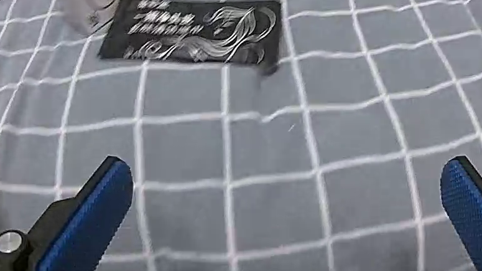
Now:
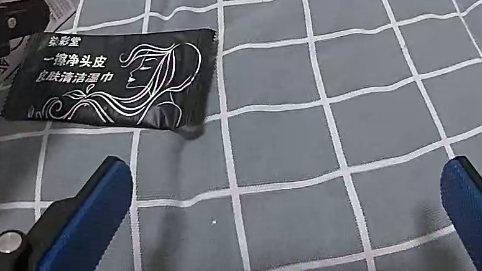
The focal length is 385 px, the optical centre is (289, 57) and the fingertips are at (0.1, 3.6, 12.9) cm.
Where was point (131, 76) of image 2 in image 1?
[216, 30]
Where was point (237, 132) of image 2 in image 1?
[304, 70]
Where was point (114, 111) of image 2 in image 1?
[205, 53]
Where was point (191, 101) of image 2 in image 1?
[268, 47]
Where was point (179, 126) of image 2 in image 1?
[260, 63]
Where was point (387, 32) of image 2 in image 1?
[409, 10]
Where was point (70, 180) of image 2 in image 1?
[170, 102]
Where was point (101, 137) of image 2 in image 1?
[193, 72]
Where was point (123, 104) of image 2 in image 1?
[213, 47]
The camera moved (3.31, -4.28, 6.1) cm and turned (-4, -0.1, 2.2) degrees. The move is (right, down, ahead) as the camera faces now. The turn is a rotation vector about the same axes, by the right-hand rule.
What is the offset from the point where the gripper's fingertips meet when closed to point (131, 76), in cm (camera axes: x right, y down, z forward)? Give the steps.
Match in image 1: (216, 30)
Lens distortion: too large to triangulate
Depth by eye ≈ 18.3 cm
Right of the camera ≈ -8.0 cm
Down from the camera ≈ 1.0 cm
Offset = (right, down, depth) - fingertips = (-8.0, 1.0, 18.3) - (0.1, 3.6, 12.9) = (-8.1, -2.6, 5.4) cm
If I closed now, would that point be between the fingertips? no
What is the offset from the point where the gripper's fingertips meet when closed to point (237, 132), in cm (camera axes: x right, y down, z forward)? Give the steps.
Match in image 1: (304, 70)
Lens distortion: small
Corrected for the turn = (304, 70) rotated by (4, 0.1, -2.2) degrees = (305, 43)
Parallax in y = 43 - 132 = -89 px
Pixels from centre = 43 - 57 = -14 px
Depth = (focal length · move down - pixels from centre · move ahead) / parallax = (385 · (-4.28) - (-14) · 6.1) / (-89) = (-1647.8 - (-85.4)) / (-89) = -1562.4 / (-89) = 17.6 cm
Right of the camera = (x - centre x) · depth / focal length = (237 - 289) · 17.6 / 385 = -2.4 cm
Down from the camera = (y - centre y) · depth / focal length = (132 - 57) · 17.6 / 385 = 3.4 cm
Offset = (right, down, depth) - fingertips = (-2.4, 3.4, 17.6) - (0.1, 3.6, 12.9) = (-2.5, -0.2, 4.7) cm
If I closed now, would that point be between the fingertips? no
